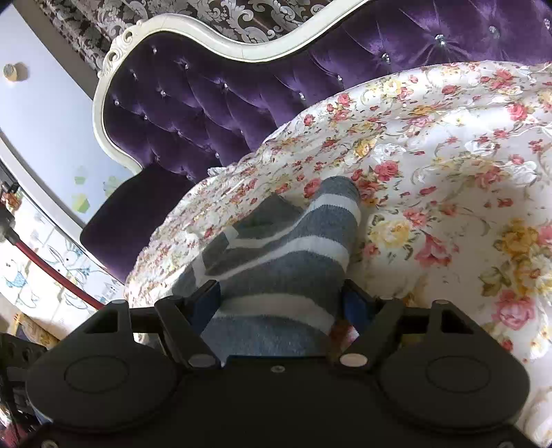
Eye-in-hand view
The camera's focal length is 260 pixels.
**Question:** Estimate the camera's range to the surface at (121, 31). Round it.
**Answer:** 0.51 meters

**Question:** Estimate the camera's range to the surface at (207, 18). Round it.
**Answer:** 0.41 meters

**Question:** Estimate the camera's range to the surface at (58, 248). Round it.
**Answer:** 0.89 meters

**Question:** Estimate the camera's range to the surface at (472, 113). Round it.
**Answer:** 0.17 meters

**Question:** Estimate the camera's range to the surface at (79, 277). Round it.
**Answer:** 0.97 meters

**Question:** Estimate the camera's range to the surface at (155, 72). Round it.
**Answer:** 0.53 meters

